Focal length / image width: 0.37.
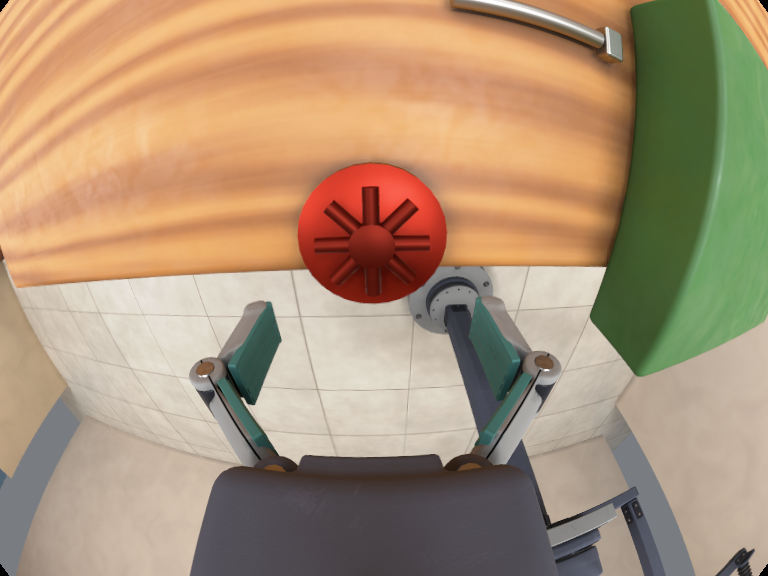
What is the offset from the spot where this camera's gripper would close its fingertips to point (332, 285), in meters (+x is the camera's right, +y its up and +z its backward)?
(-0.030, 0.017, -0.055)

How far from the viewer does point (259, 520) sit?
0.037m

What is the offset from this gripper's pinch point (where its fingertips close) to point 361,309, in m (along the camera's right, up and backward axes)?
(-0.091, -0.077, -1.074)

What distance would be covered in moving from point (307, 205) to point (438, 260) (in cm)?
9.1

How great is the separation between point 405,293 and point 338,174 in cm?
9.1

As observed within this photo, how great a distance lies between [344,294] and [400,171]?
90 mm

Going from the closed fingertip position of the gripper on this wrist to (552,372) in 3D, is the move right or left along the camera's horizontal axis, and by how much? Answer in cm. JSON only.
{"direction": "right", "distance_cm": 6.3}

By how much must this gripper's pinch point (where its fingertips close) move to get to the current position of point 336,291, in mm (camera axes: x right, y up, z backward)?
(-28, 13, -59)

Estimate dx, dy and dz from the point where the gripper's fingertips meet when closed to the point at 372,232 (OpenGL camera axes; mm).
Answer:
(-2, 47, -26)

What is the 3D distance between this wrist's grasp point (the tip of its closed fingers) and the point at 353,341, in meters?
1.194

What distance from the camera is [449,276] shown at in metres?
1.086

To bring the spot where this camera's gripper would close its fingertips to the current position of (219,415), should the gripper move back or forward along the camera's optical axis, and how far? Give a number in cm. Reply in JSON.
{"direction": "back", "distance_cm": 5.6}

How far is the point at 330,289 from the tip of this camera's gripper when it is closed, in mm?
68

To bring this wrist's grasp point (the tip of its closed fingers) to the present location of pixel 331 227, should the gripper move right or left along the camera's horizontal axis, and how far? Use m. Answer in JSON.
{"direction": "left", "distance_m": 0.027}

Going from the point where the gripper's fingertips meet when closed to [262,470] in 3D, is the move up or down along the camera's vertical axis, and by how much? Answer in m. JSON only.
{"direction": "down", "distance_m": 0.024}

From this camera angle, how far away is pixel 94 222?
0.165m

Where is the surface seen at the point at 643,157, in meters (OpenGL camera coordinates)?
(0.197, 0.099, -0.135)

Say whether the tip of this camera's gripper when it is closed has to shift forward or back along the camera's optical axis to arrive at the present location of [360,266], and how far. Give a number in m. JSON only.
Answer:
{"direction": "forward", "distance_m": 0.047}

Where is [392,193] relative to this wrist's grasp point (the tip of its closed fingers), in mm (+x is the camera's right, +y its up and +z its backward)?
(10, 70, -23)

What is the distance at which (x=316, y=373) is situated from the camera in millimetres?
1407
